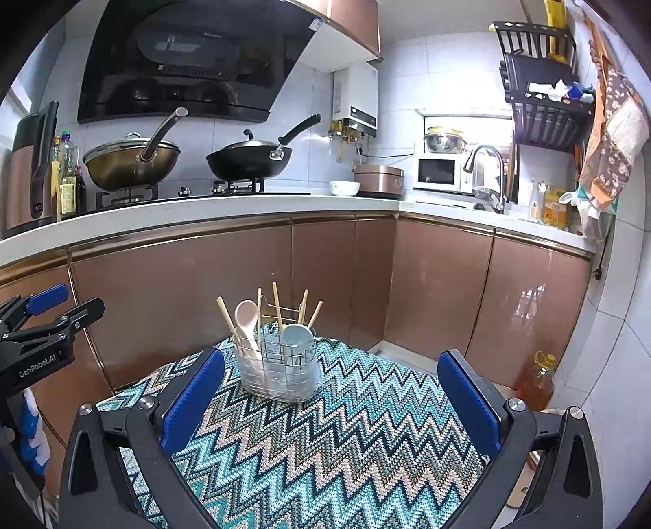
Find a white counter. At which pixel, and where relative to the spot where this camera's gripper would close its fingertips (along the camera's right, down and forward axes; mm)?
(204, 214), offset (-271, -170, 344)

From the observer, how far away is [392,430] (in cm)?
34.6

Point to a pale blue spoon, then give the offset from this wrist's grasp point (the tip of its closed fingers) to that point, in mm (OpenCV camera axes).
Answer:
[297,336], offset (-53, 56, 252)

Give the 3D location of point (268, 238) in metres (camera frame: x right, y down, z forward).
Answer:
(-0.162, -0.099, 0.627)

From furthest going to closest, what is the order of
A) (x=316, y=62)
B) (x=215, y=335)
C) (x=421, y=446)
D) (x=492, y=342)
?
(x=316, y=62), (x=492, y=342), (x=215, y=335), (x=421, y=446)

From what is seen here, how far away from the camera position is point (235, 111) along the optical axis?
88.9 cm

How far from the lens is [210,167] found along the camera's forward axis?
76.8 centimetres

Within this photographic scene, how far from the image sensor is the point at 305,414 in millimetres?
381

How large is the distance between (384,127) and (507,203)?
39.23 inches

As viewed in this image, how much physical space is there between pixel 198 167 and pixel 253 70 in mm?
488

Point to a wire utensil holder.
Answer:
[279,368]

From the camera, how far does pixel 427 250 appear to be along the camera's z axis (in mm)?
1040

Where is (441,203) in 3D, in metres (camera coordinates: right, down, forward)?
(0.700, -0.468, 1.446)

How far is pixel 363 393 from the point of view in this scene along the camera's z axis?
44.0cm

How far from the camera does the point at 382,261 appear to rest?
3.599 feet

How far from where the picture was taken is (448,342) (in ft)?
3.44

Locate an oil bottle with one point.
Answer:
[537,381]

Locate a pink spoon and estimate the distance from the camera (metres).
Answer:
(246, 322), 0.412 metres

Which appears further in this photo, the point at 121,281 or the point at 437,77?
the point at 437,77

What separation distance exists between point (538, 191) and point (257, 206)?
1.42 meters

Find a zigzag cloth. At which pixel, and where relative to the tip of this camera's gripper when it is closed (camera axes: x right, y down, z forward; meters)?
(346, 431), offset (0.023, 0.211, 0.218)

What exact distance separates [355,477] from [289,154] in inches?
36.79

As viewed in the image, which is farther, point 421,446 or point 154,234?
point 154,234
